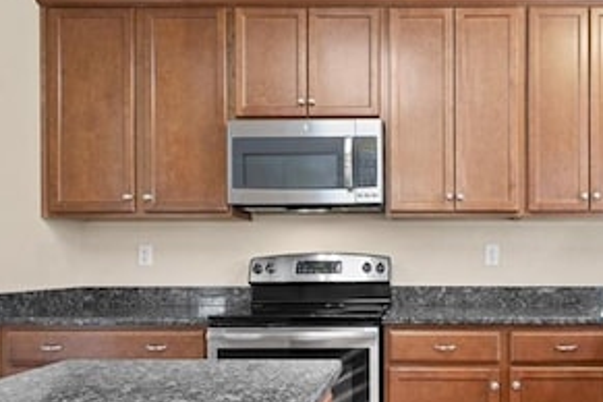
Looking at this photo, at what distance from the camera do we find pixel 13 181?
333 cm

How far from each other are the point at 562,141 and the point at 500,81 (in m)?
0.43

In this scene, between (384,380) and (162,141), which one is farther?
(162,141)

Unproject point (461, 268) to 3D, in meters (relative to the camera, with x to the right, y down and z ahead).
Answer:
(0.88, 0.37, 3.36)

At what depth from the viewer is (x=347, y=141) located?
10.3 ft

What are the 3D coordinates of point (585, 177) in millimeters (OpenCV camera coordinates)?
(1407, -126, 2956)

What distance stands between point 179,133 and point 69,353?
3.83ft

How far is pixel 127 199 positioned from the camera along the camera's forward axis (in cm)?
344

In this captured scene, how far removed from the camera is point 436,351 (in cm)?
278

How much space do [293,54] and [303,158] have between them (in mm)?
537

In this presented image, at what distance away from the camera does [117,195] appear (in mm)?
3451

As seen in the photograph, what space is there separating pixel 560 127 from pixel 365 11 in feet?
3.71

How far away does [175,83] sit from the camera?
11.3ft

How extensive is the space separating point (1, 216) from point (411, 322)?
1.93m

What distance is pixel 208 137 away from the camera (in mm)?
3390

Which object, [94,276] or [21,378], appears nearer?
[21,378]

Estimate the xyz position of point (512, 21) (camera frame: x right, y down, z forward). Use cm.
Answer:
(105, -89, 308)

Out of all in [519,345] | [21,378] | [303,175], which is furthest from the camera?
[303,175]

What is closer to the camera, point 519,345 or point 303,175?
point 519,345

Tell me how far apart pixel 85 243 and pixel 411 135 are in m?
1.90

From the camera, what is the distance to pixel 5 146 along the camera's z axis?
129 inches

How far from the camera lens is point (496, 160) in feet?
10.0

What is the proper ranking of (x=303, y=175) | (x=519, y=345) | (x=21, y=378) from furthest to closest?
1. (x=303, y=175)
2. (x=519, y=345)
3. (x=21, y=378)
